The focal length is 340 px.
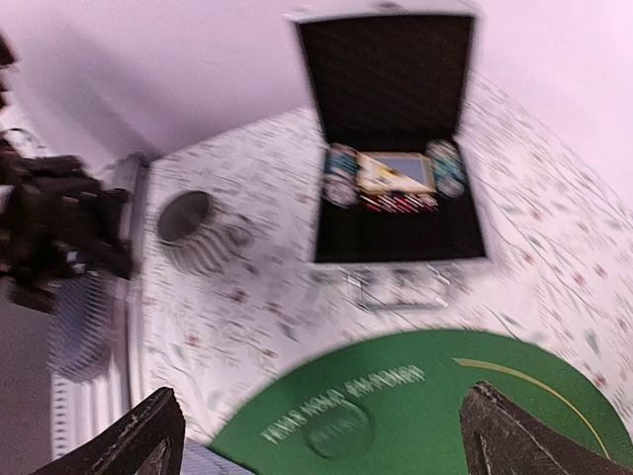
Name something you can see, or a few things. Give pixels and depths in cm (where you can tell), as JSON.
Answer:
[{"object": "ribbed grey mug", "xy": [193, 233]}, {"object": "pale clear button", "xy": [341, 430]}, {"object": "open black case", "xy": [396, 189], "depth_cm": 41.5}]

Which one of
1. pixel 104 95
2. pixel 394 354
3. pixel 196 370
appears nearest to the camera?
pixel 394 354

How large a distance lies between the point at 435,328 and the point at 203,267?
0.269 meters

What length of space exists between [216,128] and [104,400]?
1.783 ft

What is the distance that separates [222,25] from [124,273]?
507mm

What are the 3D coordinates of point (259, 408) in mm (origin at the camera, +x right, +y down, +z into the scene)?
(-58, 172, 304)

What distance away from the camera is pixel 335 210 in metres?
0.427

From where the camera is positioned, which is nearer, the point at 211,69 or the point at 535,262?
the point at 535,262

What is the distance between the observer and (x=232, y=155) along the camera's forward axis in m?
0.561

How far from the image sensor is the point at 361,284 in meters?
0.367

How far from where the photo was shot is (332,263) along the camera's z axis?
355 millimetres

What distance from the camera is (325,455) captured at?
0.869ft

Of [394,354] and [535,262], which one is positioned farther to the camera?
[535,262]

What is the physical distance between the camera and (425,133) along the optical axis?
0.445m

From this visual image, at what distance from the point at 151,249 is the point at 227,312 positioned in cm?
17.7

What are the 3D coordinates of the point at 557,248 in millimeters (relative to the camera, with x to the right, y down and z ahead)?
(301, 17, 351)

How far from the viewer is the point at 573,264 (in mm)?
334

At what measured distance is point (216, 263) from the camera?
0.387 m
